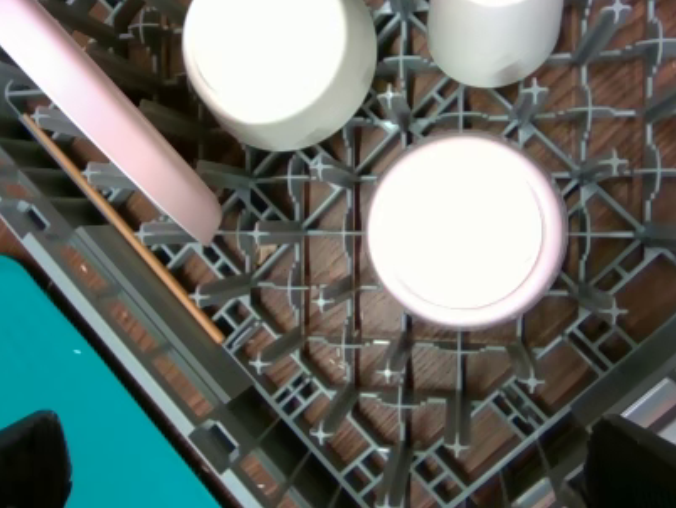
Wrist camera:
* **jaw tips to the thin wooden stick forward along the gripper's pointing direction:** 34.9 cm.
